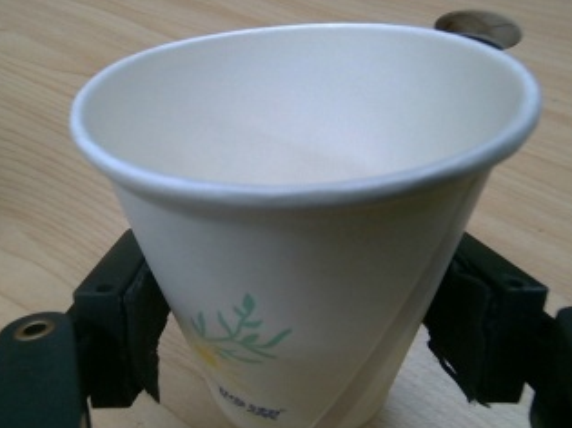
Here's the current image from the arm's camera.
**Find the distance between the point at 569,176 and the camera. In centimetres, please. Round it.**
17cm.

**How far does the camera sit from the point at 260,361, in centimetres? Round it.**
6cm.

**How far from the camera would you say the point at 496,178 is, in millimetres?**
172mm.

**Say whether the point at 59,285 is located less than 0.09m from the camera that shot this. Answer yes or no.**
No.

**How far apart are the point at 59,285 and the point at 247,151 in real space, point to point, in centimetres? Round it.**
10cm.

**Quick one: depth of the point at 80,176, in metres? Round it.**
0.18m.

